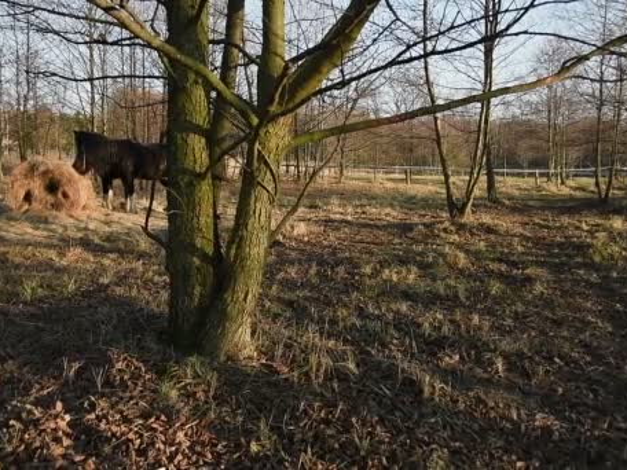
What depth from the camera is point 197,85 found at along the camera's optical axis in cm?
362

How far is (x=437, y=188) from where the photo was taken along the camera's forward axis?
27572 mm

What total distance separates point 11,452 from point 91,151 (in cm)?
1071

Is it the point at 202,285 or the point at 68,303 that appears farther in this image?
the point at 68,303

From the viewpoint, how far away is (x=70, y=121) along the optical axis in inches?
1045

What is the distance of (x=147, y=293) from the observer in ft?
18.1

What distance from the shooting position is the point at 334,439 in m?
3.00

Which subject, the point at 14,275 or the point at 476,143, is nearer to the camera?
the point at 14,275

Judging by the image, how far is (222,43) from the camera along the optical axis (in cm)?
363

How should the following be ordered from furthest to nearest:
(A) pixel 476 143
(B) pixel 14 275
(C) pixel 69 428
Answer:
(A) pixel 476 143 → (B) pixel 14 275 → (C) pixel 69 428

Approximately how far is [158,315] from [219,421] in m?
1.79

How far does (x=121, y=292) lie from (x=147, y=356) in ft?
6.78

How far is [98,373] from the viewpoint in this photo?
3.42 meters

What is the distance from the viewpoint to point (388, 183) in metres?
30.9

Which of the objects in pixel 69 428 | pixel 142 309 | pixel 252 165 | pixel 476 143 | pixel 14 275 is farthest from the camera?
pixel 476 143

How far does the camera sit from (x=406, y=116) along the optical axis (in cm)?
318

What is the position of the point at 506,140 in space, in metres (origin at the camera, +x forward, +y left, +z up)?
(40.86, -15.76, 7.69)

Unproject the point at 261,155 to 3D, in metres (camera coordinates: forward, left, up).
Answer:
(3.48, 0.36, 0.55)

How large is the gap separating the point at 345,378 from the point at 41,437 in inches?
77.9

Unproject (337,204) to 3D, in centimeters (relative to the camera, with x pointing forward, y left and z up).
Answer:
(1694, -82, 105)

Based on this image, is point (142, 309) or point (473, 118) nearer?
point (142, 309)

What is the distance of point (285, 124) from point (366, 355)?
1967 mm

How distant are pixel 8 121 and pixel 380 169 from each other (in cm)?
2785
